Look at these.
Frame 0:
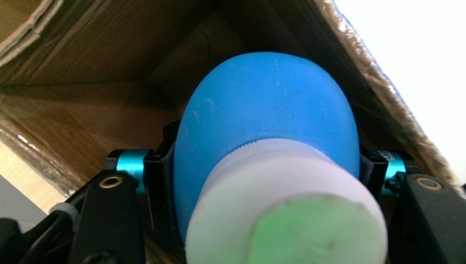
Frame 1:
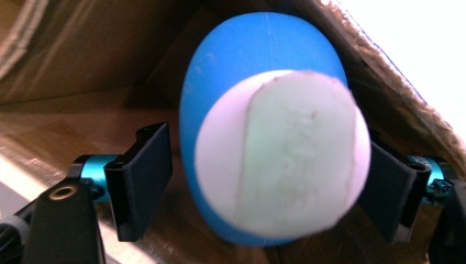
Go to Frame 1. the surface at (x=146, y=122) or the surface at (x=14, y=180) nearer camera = The surface at (x=14, y=180)
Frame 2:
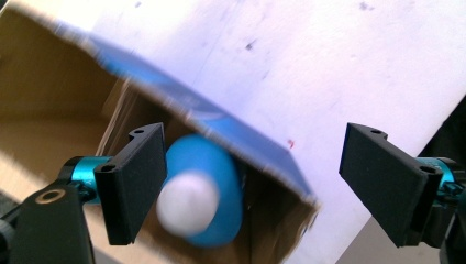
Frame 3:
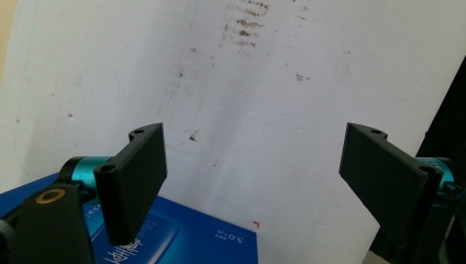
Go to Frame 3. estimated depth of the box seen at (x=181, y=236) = 24.3 cm
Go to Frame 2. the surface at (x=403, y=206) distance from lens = 7.1 cm
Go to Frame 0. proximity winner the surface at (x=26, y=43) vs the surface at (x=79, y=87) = The surface at (x=26, y=43)
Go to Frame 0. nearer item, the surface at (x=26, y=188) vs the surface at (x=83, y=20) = The surface at (x=83, y=20)
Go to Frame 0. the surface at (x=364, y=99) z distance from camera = 8.7 cm
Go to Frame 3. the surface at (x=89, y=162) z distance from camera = 7.9 cm
